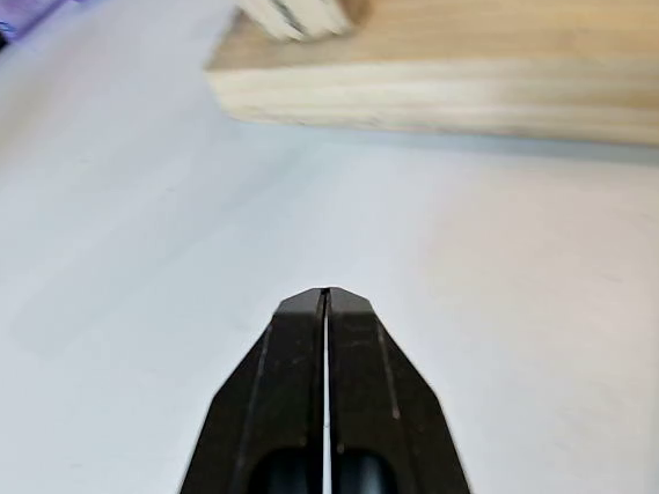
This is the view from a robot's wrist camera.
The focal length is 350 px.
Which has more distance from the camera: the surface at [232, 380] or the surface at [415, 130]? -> surface at [415, 130]
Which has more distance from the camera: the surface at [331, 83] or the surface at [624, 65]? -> surface at [331, 83]
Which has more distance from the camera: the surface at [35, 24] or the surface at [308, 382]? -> surface at [35, 24]
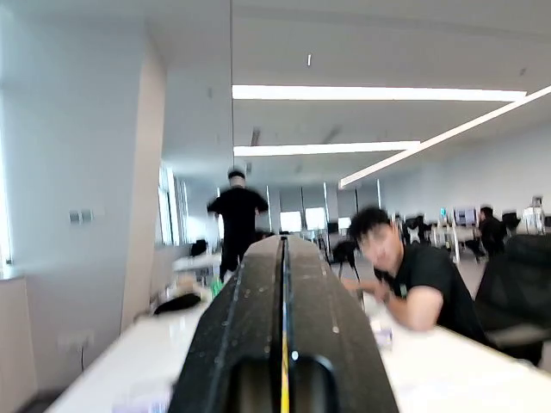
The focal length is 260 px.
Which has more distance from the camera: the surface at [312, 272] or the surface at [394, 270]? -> surface at [394, 270]
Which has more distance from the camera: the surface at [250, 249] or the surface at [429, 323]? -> surface at [429, 323]
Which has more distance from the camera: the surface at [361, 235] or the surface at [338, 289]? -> surface at [361, 235]
